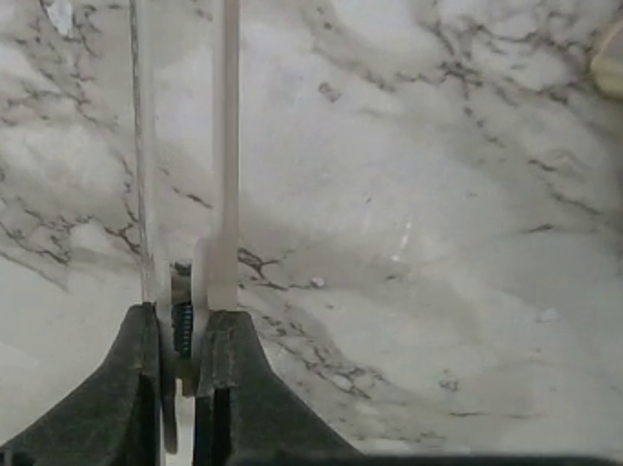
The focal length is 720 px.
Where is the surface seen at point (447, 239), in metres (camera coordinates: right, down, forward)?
(0.044, 0.002, 0.246)

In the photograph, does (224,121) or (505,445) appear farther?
(505,445)

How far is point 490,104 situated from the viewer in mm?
243

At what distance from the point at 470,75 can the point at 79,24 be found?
0.129 meters

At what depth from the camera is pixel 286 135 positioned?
23.6 centimetres

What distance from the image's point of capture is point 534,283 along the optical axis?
251 millimetres

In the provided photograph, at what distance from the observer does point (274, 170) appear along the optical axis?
23.6 centimetres

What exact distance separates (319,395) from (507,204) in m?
0.090

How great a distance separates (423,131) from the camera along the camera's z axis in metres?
0.241

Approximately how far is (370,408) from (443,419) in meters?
0.025

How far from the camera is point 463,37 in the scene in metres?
0.240

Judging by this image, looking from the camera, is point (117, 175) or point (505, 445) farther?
point (505, 445)

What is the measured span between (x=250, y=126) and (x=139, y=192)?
0.042 meters

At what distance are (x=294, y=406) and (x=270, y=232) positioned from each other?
148 millimetres

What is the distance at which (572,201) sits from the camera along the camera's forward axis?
25.0cm

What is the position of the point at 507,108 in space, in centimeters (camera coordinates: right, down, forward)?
(6.3, -4.1, 24.4)

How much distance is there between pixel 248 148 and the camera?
235 mm

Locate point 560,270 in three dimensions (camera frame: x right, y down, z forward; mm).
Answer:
(83, 13, 252)

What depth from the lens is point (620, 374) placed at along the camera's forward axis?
0.847ft

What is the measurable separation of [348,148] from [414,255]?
0.138ft
